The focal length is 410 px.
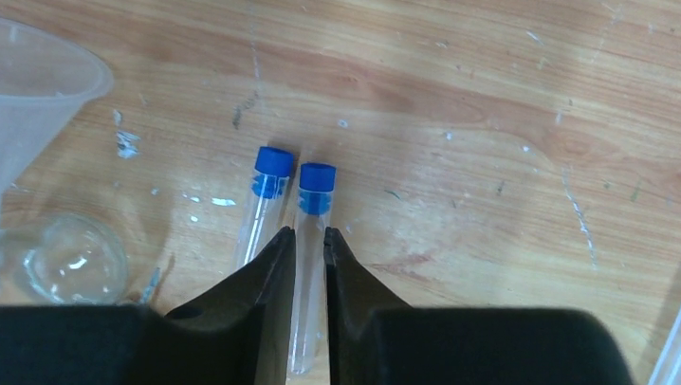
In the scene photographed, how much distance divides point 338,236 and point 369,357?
0.09 m

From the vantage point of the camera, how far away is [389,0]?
0.466 feet

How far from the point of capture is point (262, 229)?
0.16 m

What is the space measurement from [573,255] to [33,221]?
0.21 meters

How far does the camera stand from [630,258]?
0.537 ft

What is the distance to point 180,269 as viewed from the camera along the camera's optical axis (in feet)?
0.52

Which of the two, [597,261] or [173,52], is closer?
[173,52]

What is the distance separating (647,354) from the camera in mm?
172

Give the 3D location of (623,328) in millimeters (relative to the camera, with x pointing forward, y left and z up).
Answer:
(169, -115, -55)

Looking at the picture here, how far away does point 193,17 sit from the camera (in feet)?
0.46

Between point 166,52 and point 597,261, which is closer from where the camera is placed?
point 166,52

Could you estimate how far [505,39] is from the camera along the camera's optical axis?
0.478 ft

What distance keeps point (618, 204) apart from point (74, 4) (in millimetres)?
215

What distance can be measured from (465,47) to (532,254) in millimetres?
84

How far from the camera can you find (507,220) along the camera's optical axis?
15.9 cm

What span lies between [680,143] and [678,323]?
7.3 cm

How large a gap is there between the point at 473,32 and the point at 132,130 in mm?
130

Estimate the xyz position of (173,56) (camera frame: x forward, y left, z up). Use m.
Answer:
(0.143, 0.061, 0.049)

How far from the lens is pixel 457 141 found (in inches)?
6.01

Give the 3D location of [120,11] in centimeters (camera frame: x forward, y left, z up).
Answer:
(14.0, 7.8, 6.4)
